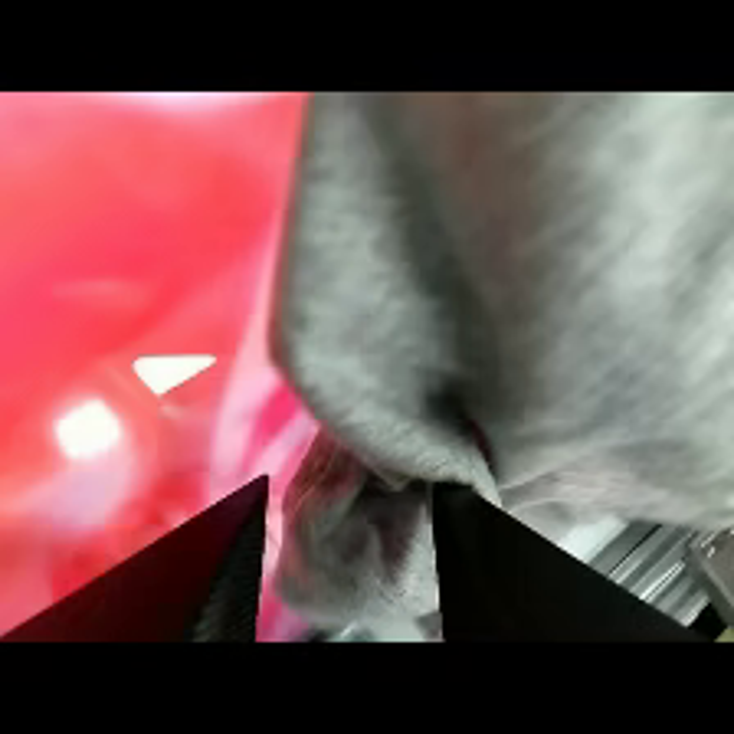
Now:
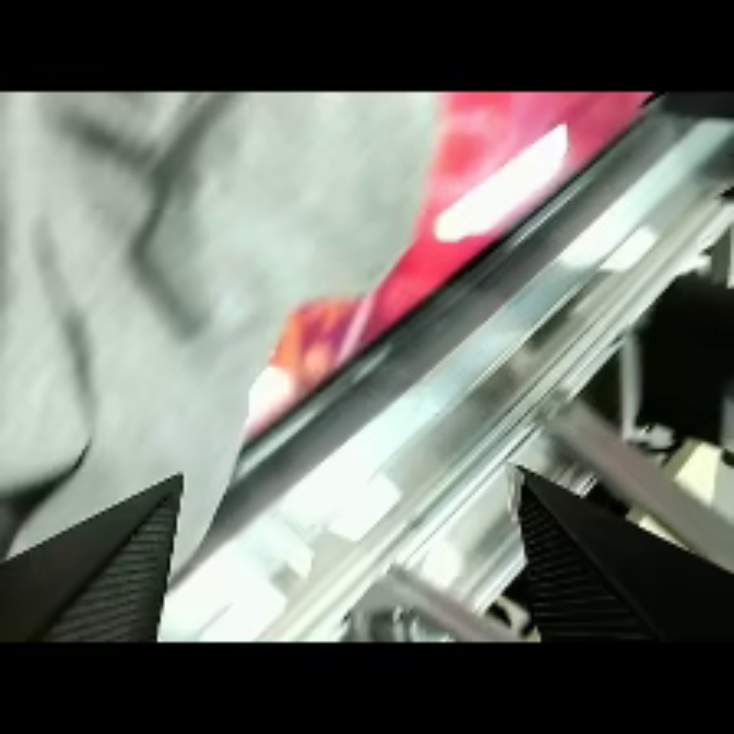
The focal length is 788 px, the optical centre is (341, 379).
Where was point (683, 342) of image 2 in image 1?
out of view
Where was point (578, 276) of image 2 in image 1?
out of view
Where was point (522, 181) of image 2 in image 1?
out of view
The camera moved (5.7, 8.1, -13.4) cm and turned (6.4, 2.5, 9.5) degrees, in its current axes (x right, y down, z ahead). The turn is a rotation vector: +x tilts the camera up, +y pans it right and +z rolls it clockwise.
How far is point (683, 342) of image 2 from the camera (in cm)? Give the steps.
In image 1: out of view, so can't triangulate
Estimated depth: about 62.9 cm
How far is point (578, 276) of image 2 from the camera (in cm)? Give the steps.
In image 1: out of view, so can't triangulate
Estimated depth: about 57.5 cm
